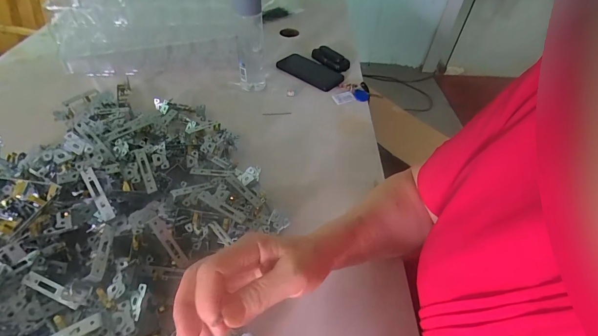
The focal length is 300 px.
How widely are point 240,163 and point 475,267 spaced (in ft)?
1.21

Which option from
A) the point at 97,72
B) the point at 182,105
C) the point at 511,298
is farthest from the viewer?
the point at 97,72

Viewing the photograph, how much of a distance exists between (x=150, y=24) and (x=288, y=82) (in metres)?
0.34

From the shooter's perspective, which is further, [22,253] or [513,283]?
[22,253]

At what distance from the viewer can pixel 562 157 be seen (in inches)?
7.85

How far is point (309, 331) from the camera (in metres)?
0.35

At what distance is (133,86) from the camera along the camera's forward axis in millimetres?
664

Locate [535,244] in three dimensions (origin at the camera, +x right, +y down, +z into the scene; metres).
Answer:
(0.166, 0.054, 0.208)

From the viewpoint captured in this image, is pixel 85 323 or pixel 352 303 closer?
pixel 85 323

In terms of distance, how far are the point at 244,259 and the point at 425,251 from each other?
0.586 feet

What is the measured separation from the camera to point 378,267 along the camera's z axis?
368 mm

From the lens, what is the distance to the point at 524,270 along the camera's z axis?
0.699 feet

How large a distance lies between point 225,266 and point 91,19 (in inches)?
26.34

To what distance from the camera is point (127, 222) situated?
0.37 meters

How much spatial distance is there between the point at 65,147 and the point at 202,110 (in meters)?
0.27

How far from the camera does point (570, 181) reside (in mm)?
196

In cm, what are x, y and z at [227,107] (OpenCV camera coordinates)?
(-15.0, -12.8, 62.0)

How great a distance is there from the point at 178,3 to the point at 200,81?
16.8cm

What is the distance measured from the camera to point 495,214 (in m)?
0.23

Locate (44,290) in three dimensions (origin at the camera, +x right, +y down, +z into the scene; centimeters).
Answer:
(-26.9, 12.9, 31.2)

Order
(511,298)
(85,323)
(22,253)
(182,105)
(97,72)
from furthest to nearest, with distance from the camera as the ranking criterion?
(97,72) > (182,105) > (22,253) > (85,323) > (511,298)

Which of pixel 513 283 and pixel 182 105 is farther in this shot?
pixel 182 105

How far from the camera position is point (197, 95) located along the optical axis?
613 mm
